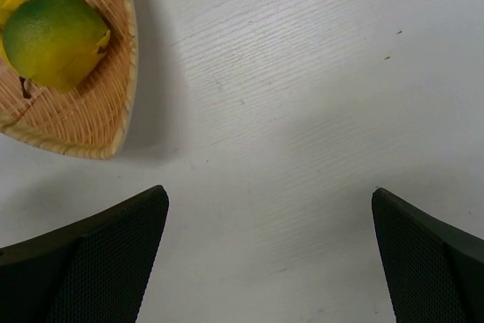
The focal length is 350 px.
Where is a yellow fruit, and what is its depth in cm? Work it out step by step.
Pixel: (56, 37)
Edge pixels: (19, 74), (89, 5)
Span in pixels = sqrt((89 - 19)^2 + (74 - 5)^2) = 98 px
Real span: about 7.6 cm
Distance = focal length * real span / span in pixels = 350 * 7.6 / 98 = 27.1 cm
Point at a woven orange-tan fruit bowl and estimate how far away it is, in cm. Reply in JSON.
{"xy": [81, 123], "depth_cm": 29.8}
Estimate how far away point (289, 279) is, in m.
0.322
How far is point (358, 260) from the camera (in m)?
0.310
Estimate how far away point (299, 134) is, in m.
0.301
